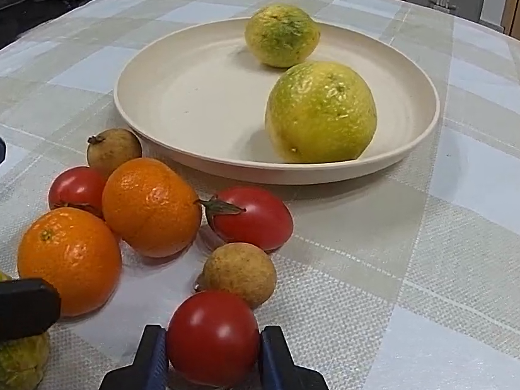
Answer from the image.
**Question:** How wide does the hand have to open to take the red tomato at x=212, y=339?
**Answer:** 2.8 cm

**Question:** Who's farther from the camera here, the cream plate or the orange at x=69, y=248?
A) the cream plate
B) the orange
**Answer:** A) the cream plate

**Question:** Depth-wise, which is further back, the red tomato at x=212, y=339 or the small brown fruit at x=237, y=268?
A) the red tomato
B) the small brown fruit
**Answer:** B) the small brown fruit

**Question:** What distance separates the red tomato at x=212, y=339 from the orange at x=69, y=248?
A) 2.8 cm
B) 6.0 cm
**Answer:** B) 6.0 cm

